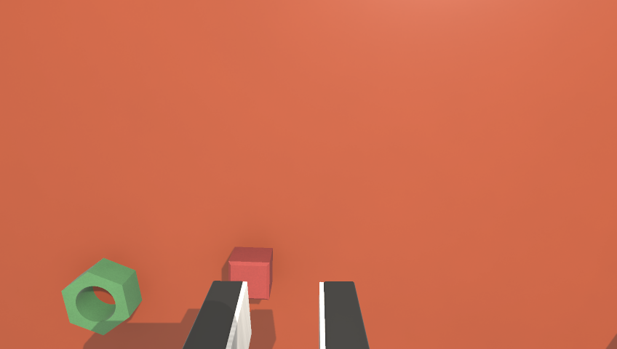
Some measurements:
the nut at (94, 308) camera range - 222 millimetres
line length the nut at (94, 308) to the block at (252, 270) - 95 millimetres
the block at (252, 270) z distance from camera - 203 millimetres
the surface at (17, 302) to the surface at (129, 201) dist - 92 millimetres
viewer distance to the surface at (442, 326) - 233 millimetres
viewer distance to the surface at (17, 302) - 230 millimetres
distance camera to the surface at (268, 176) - 213 millimetres
